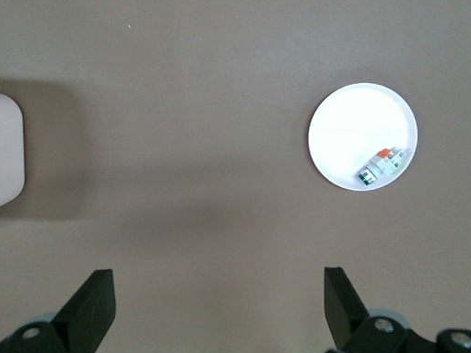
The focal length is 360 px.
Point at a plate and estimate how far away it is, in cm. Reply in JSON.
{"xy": [364, 118], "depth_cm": 61.5}
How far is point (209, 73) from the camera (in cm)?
61.8
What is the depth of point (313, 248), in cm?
65.0
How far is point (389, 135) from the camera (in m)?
0.617
